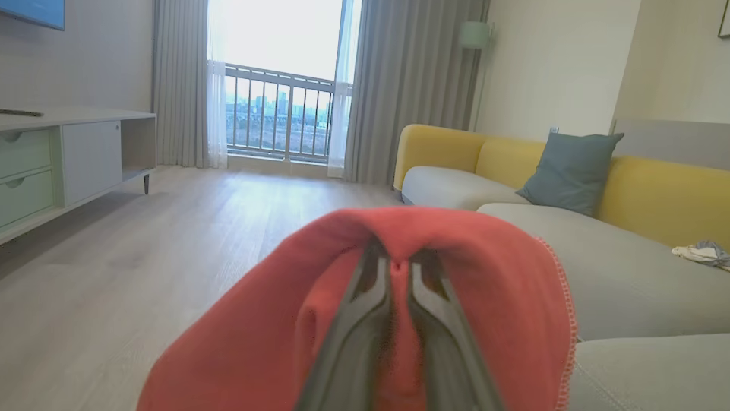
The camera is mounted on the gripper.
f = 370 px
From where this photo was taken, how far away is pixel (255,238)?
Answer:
1.89 m
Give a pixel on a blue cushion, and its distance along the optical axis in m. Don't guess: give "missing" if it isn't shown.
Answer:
(567,169), 1.76 m
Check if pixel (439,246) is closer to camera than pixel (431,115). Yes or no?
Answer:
yes
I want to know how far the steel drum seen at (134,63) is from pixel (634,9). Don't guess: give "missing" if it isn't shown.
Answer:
missing
